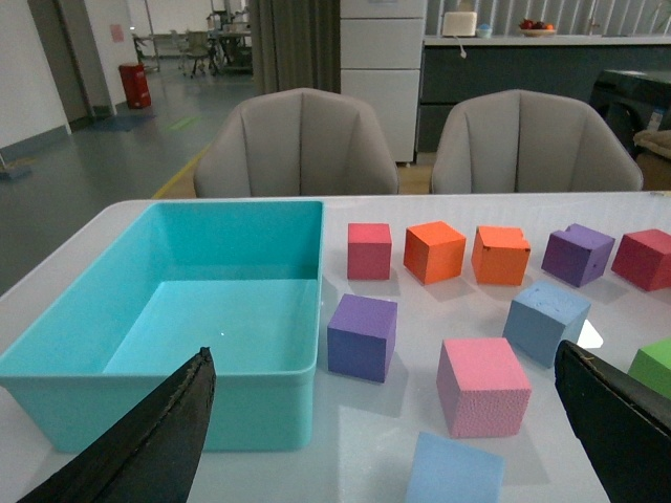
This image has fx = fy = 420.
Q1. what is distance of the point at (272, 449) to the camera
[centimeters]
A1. about 35.1 centimeters

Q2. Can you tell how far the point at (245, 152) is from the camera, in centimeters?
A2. about 102.5 centimeters

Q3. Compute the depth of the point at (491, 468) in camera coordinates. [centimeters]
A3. about 27.5 centimeters

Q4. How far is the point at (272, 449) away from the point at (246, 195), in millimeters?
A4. about 777 millimeters

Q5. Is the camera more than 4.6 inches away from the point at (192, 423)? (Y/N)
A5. N

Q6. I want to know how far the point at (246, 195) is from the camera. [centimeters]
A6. about 104.2 centimeters

